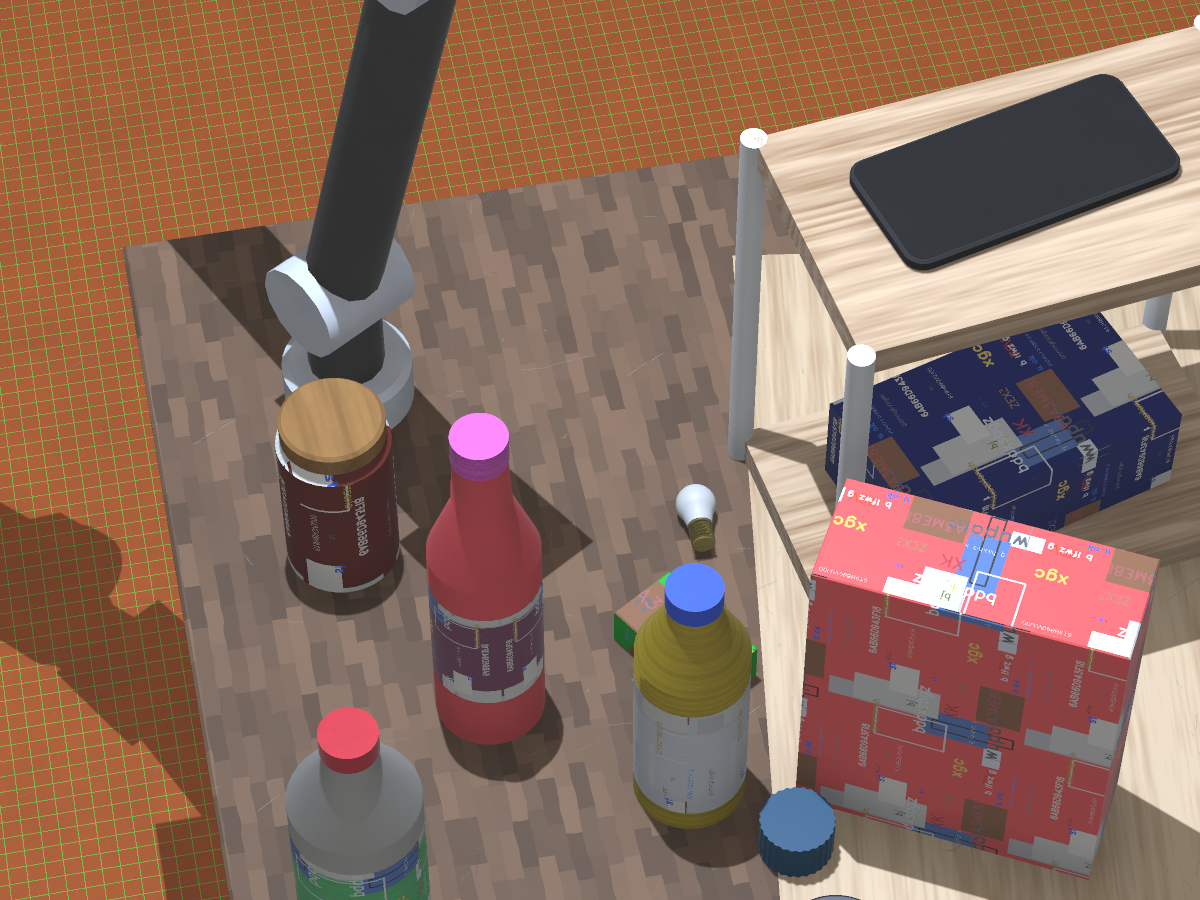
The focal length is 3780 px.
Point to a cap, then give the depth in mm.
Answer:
(796, 832), 1978 mm

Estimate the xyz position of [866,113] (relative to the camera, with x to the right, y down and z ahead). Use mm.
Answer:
(139, -175, 1970)

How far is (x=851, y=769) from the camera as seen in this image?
1982mm

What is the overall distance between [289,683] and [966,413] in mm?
400

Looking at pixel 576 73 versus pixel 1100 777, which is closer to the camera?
pixel 1100 777

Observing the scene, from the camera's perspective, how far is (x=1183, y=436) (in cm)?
215.1

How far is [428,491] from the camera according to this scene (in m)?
2.150

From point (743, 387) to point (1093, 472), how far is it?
19.9 cm

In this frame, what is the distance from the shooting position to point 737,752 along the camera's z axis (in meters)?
1.974

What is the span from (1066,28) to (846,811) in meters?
1.448

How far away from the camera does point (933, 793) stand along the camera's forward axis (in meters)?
1.974

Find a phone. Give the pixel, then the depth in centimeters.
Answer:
[1013, 171], 193.4 centimeters

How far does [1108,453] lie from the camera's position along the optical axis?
207.5 cm

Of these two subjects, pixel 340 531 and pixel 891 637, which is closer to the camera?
pixel 891 637

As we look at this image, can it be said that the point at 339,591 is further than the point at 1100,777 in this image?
Yes

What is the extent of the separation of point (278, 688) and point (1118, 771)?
1.497ft

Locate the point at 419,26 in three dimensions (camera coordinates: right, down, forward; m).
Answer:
(-0.088, -0.206, 1.841)

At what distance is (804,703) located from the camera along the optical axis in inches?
76.73

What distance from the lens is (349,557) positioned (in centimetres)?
207.5
